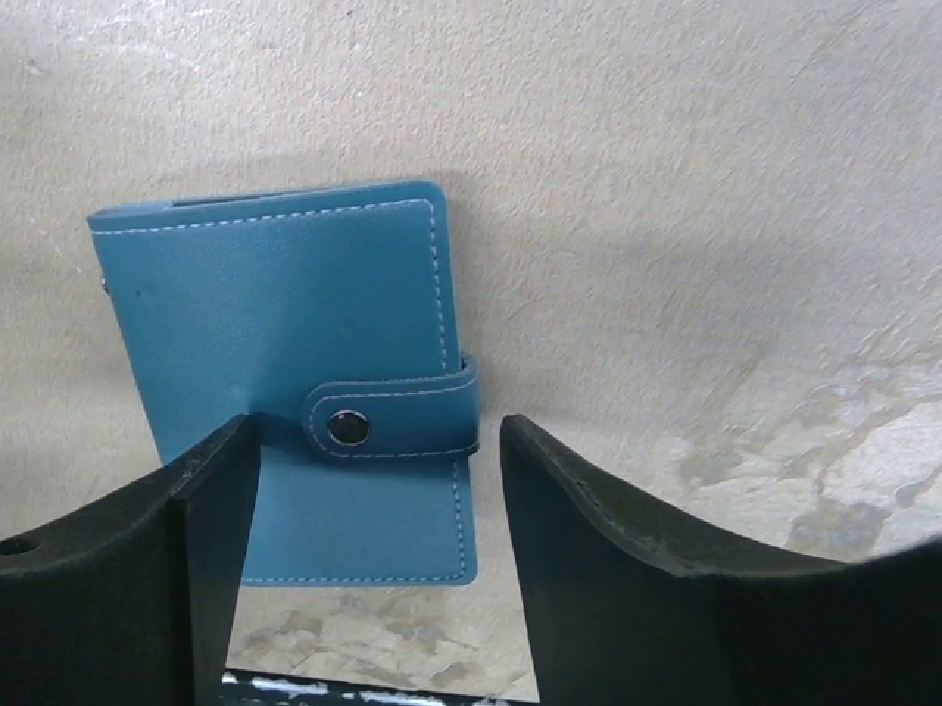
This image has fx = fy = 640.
(1) From where this photo was taken, how far away is the card holder seen at 284,300 in mm? Roughly is fine.
Solution: Roughly 135 millimeters.
(2) What's the actual width across the card holder seen at 284,300 in mm? Roughly is fine.
Solution: Roughly 78 millimeters.
(3) Let me check the distance from the small metal snap seen at 345,425 to the card holder seen at 284,300. Give it in mm. Roughly is fine.
Solution: Roughly 31 millimeters.
